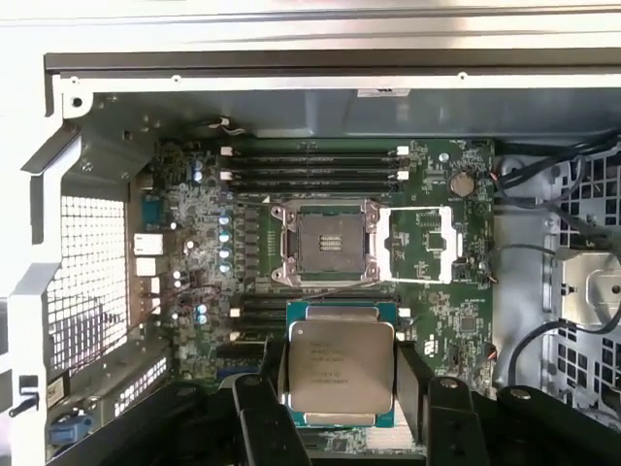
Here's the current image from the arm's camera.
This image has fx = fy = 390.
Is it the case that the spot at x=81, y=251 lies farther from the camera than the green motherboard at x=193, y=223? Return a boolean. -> False
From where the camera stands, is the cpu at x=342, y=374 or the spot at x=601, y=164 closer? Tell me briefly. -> The closer one is the cpu at x=342, y=374.
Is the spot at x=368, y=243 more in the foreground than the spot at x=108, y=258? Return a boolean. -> False
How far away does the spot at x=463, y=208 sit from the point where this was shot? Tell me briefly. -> Its depth is about 13in.
